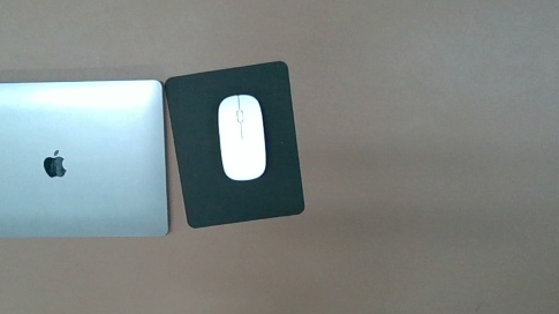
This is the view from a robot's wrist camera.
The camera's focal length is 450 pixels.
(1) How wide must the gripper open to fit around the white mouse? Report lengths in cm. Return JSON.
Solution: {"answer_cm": 5.6}
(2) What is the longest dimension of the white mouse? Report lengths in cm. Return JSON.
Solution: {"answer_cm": 11.4}
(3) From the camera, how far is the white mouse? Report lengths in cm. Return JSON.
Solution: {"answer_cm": 58.0}
